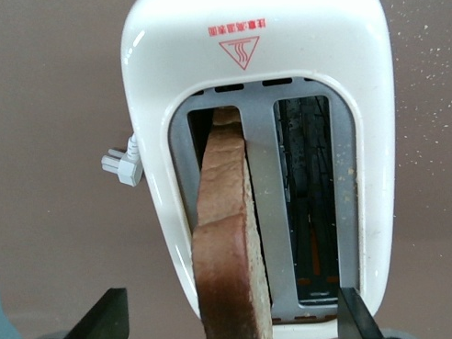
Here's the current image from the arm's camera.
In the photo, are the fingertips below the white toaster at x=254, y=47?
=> yes
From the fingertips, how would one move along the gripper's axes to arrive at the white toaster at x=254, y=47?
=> 0.4 in to the right, then 4.4 in up, then 0.3 in back
